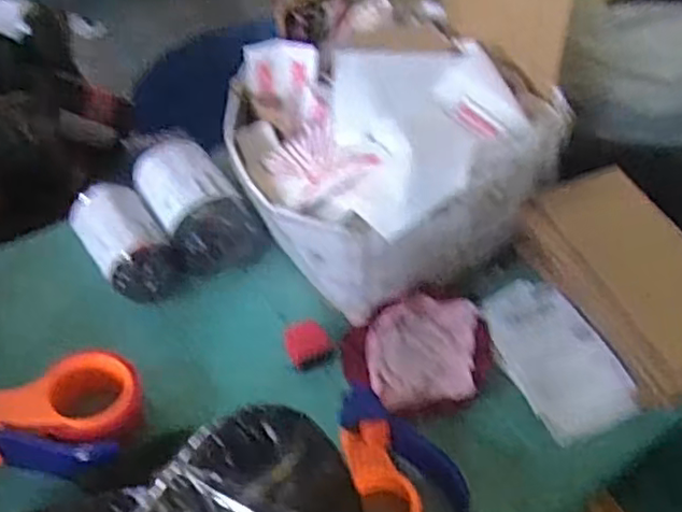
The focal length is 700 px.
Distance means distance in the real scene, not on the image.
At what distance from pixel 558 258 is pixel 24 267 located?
60.1 centimetres

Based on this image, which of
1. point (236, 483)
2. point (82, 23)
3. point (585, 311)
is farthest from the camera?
point (82, 23)

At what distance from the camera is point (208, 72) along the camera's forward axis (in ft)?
3.997

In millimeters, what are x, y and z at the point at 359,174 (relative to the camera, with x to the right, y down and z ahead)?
(20, -86, 733)

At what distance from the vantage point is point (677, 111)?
37.56 inches

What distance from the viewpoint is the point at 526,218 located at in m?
0.797

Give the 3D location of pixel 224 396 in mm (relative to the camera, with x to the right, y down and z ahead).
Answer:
(-127, 152, 755)

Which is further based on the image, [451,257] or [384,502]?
[451,257]

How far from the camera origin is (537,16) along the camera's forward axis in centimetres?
80.7

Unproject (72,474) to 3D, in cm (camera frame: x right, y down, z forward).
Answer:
(-24.7, 20.1, 64.0)

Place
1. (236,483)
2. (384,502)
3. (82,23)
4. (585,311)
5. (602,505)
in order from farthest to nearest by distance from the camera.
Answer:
(82,23) → (602,505) → (585,311) → (384,502) → (236,483)

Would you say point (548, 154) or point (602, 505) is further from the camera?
point (602, 505)

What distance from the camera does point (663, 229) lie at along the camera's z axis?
2.501 ft

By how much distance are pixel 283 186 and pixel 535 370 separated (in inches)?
12.88

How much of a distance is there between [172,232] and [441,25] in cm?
44.3

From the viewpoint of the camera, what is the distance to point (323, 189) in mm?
732

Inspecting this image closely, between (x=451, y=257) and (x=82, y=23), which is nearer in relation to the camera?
(x=451, y=257)

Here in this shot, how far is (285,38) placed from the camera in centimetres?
83.4

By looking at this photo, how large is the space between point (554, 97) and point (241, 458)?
594mm

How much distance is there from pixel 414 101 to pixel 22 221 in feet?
1.971

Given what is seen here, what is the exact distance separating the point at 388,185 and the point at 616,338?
0.282 meters

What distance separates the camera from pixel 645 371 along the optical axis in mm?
686

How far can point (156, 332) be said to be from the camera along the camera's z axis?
78.5cm
